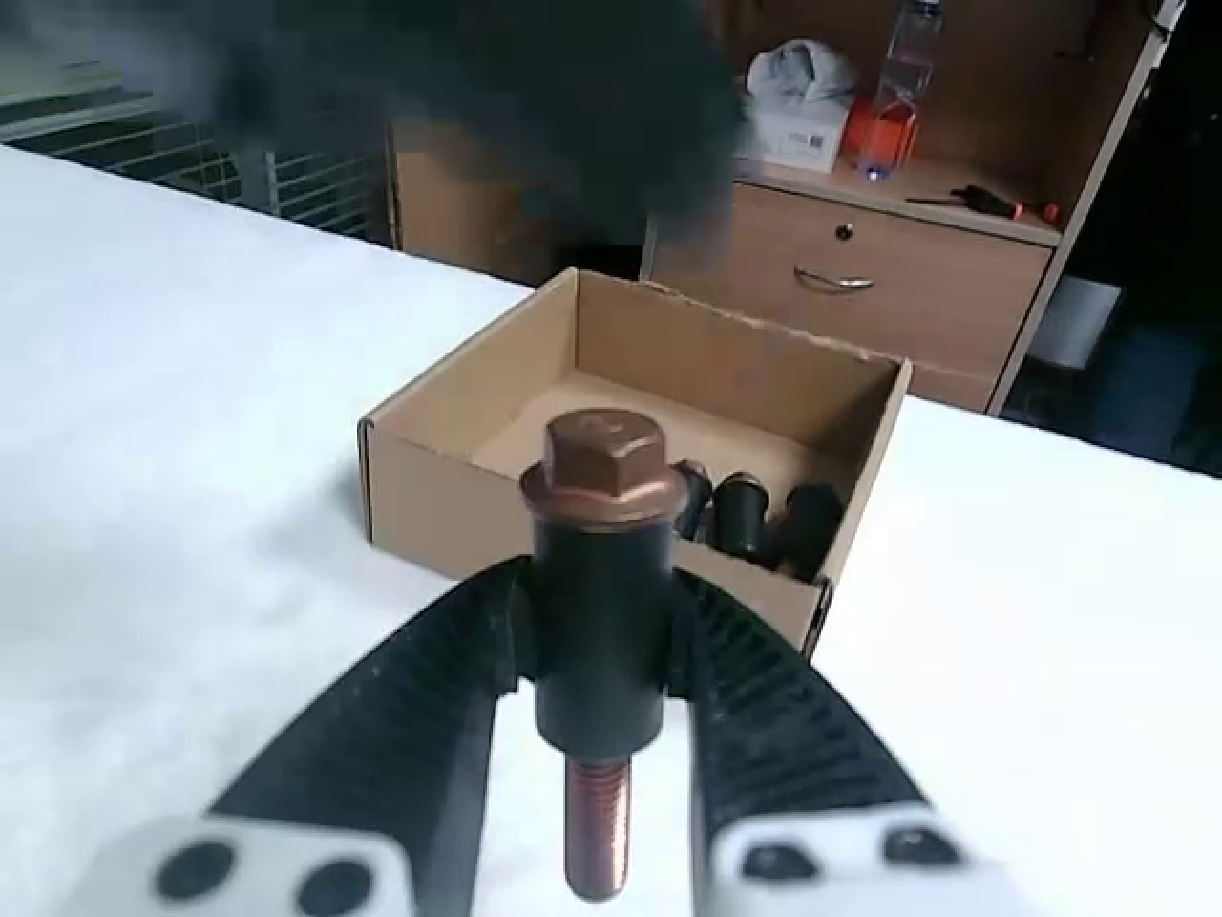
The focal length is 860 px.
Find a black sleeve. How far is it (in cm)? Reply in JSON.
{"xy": [602, 660], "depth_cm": 12.3}
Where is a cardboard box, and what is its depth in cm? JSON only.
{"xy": [461, 501], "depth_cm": 26.6}
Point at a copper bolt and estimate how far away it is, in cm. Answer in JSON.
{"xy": [606, 465], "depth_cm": 11.2}
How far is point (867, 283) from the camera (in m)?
1.128
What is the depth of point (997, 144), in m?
1.231
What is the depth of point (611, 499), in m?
0.114
